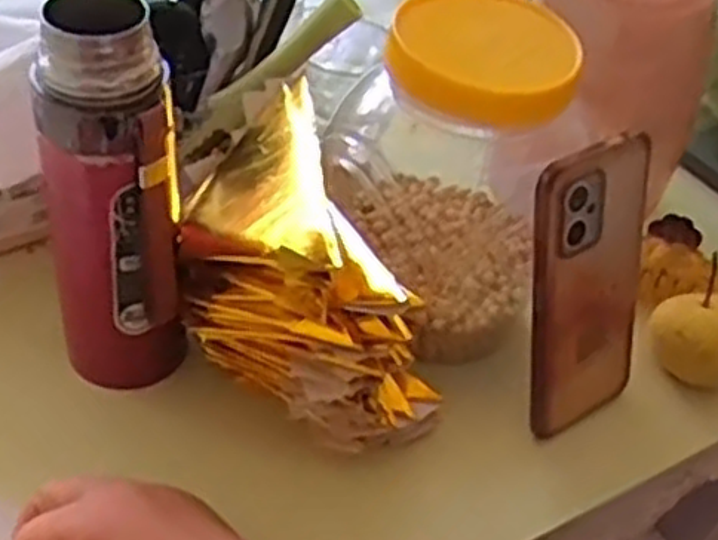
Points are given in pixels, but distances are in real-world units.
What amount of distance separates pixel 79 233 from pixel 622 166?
0.272m

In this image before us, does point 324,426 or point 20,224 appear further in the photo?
point 20,224

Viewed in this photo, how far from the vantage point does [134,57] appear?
426 mm

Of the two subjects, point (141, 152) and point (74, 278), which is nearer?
point (141, 152)

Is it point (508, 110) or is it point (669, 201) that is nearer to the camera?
point (508, 110)

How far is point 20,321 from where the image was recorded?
1.817 feet

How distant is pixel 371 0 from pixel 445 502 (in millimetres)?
518

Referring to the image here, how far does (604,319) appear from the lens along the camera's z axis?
0.529 meters

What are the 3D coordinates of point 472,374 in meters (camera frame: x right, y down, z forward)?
(0.067, 0.062, 0.572)

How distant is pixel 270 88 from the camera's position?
56.0 cm

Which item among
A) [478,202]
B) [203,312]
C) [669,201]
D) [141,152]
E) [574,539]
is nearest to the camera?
[141,152]

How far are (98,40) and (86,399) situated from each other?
221mm

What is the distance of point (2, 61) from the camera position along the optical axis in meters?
0.509

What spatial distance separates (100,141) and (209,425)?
0.193 metres

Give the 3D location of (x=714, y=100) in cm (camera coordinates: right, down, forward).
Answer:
(26.0, -12.4, 71.9)

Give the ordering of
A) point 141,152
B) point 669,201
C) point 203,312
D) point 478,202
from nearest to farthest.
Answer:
1. point 141,152
2. point 203,312
3. point 478,202
4. point 669,201

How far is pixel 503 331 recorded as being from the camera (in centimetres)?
55.5

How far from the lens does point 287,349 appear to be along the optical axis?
47.3 cm

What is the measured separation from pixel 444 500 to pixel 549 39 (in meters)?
0.272

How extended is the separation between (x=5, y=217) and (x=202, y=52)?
0.159m

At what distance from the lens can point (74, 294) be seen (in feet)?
1.665

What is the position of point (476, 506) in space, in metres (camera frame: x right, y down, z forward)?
(0.071, 0.142, 0.573)

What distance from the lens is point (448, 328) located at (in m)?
0.545
